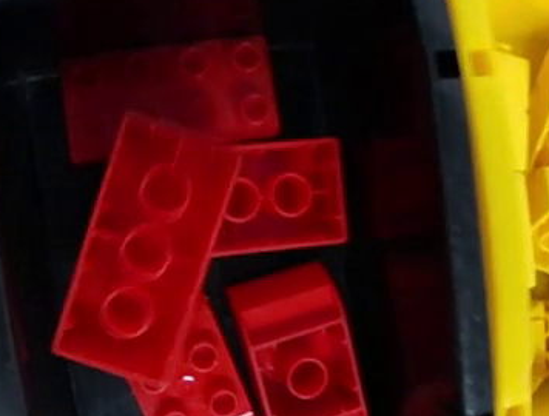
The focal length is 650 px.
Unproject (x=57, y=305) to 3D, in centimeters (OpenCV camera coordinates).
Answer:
(-6.9, 3.1, 19.8)

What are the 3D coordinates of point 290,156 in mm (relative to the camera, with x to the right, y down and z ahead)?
(5, -16, 198)

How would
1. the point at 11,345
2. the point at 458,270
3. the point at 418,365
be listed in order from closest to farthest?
1. the point at 11,345
2. the point at 458,270
3. the point at 418,365

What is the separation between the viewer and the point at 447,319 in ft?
0.506

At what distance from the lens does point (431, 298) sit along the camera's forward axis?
16.2 centimetres

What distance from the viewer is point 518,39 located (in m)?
0.226

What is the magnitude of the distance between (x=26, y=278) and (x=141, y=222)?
0.105 feet

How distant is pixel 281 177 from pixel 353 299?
2.05 inches

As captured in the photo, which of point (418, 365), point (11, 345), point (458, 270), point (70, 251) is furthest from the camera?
point (70, 251)

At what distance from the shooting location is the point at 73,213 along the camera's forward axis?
20.0 cm

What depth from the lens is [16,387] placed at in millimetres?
124

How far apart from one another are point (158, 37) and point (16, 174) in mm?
55

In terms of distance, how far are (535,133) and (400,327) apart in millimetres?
91

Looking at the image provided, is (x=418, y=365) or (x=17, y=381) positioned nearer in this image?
(x=17, y=381)

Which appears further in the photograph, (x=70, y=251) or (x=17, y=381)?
(x=70, y=251)

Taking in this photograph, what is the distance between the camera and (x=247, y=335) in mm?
193

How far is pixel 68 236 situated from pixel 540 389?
0.181 meters

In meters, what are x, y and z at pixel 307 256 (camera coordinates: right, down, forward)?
(0.011, 0.016, 0.218)

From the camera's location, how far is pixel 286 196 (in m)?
0.198

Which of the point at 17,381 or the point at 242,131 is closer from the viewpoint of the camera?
the point at 17,381

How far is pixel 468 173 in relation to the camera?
0.492 feet

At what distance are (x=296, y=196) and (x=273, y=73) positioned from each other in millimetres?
44

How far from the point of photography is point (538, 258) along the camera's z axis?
221 millimetres
